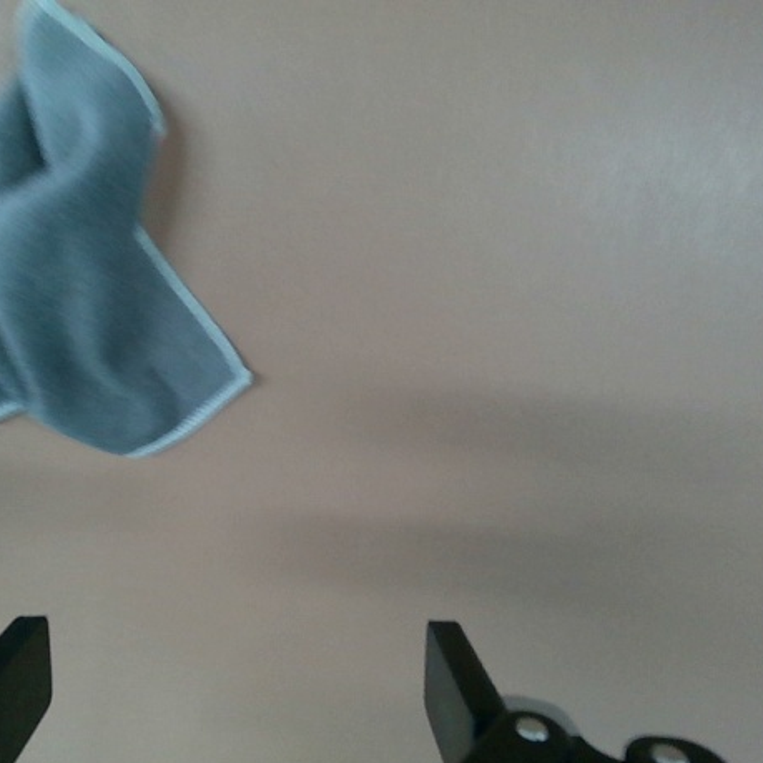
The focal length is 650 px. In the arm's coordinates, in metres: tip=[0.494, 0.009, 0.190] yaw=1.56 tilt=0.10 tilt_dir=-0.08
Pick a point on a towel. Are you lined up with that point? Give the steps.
Towel: at (34, 300)
Where the gripper would land: (265, 433)
Error right in the image ≈ -0.106 m
Error up in the image ≈ 0.076 m
Image right, in the arm's axes = (cos(yaw), sin(yaw)) = (cos(1.56), sin(1.56)) = (0.011, 1.000)
Image up, in the arm's axes = (-sin(yaw), cos(yaw)) = (-1.000, 0.011)
Move = error right × image right + error up × image up = -0.106 × (0.011, 1.000) + 0.076 × (-1.000, 0.011) = (-0.077, -0.105) m
Target = tip + move = (0.494, 0.009) + (-0.077, -0.105) = (0.417, -0.096) m
Length of the move = √((-0.077)² + (-0.105)²) = 0.130 m
Lined up (within 0.02 m)? 0.130 ≥ 0.02, so no
